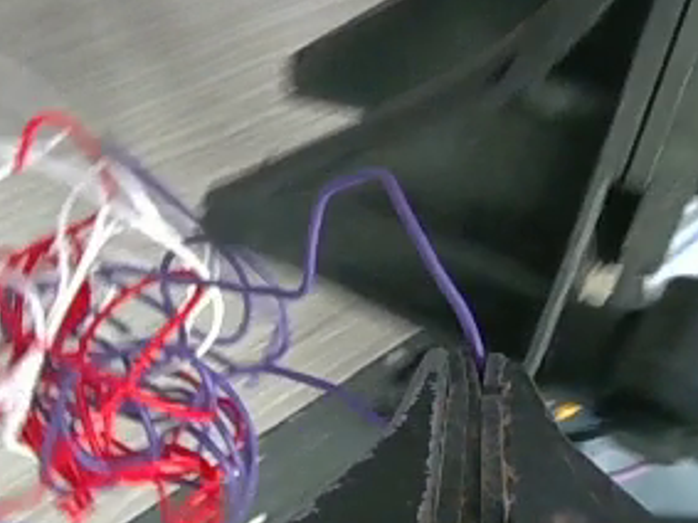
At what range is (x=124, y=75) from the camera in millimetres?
370

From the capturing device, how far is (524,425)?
0.361 ft

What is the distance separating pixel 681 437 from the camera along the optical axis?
1.413 feet

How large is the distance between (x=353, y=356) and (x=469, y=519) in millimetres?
380

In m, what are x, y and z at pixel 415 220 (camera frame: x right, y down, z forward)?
(0.014, -0.008, 0.201)

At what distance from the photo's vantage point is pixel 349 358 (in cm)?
46.2

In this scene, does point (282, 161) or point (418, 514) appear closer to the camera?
point (418, 514)

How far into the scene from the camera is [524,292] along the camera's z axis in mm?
198

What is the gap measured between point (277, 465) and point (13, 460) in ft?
0.388

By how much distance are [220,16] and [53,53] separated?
6.8 centimetres

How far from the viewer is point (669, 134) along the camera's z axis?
176 mm

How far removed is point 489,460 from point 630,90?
8.9 cm

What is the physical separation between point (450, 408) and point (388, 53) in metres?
0.172

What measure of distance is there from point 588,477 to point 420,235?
11.3 centimetres

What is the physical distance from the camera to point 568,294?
0.632 ft

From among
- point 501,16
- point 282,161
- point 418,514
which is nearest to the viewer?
point 418,514

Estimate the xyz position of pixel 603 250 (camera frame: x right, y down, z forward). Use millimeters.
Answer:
(53, -2, 197)

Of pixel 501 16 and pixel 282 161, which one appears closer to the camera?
pixel 282 161

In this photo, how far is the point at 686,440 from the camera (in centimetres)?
43.1

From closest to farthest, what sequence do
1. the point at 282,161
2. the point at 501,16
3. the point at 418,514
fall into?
the point at 418,514, the point at 282,161, the point at 501,16

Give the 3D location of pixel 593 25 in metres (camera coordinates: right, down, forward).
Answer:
(0.044, -0.042, 0.169)

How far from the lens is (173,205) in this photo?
38.8cm
